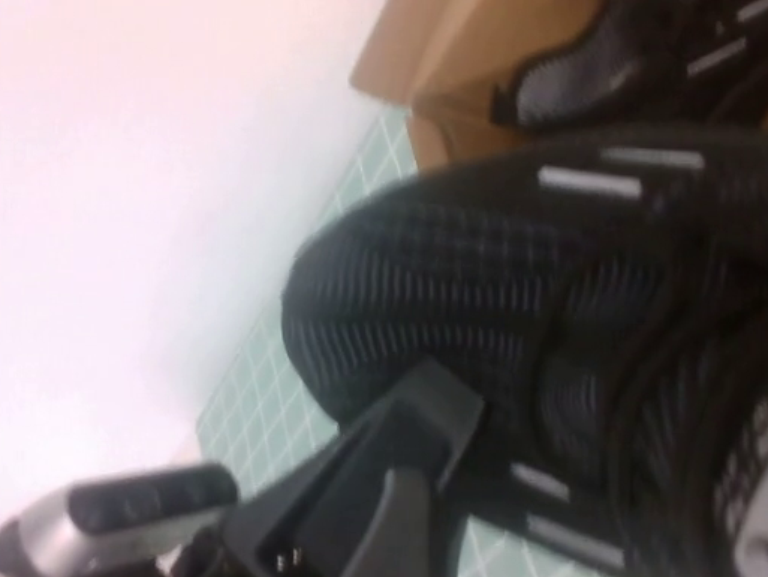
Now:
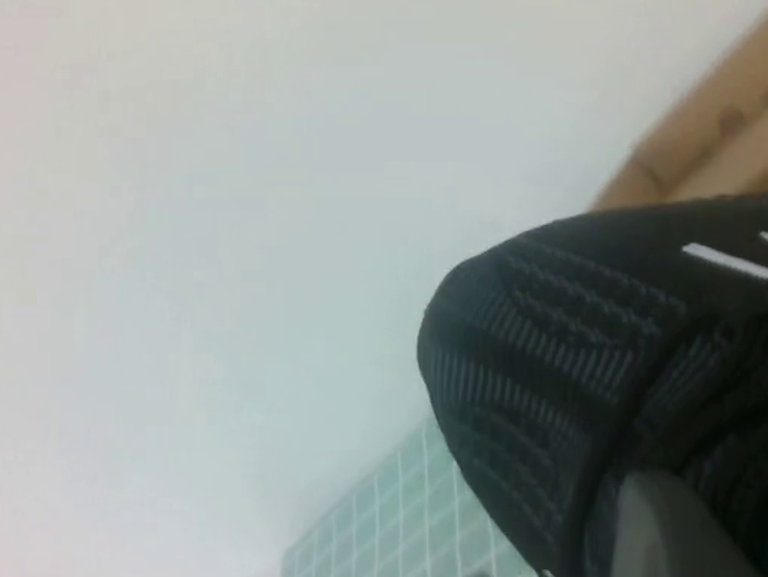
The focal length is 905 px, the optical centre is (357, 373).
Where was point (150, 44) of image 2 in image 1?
out of view
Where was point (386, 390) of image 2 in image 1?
[244, 234]
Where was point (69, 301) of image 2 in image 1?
out of view
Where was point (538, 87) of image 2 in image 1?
out of view
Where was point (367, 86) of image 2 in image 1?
out of view
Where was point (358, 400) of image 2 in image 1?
[218, 252]
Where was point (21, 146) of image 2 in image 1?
out of view
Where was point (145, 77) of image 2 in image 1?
out of view
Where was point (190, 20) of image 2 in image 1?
out of view
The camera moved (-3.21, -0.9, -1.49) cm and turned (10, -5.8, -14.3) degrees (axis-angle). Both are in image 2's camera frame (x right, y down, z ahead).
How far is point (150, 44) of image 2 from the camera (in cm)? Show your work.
Match in image 1: out of view, so can't triangulate
Estimated depth ≈ 61.9 cm
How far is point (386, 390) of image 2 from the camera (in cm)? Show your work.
Match in image 1: (244, 234)
Lens distortion: small
Corrected for the turn = (244, 234) rotated by (-10, 5.8, 14.3) degrees = (354, 380)
Parallax in x = 354 − 386 = -32 px
Pixels from centre = 354 − 357 = -3 px
Depth = (focal length × move right − pixels from centre × move ahead) / parallax = (905 × (-3.21) − (-3) × (-1.49)) / (-32) = (-2905.05 − 4.47) / (-32) = -2909.52 / (-32) = 90.9 cm
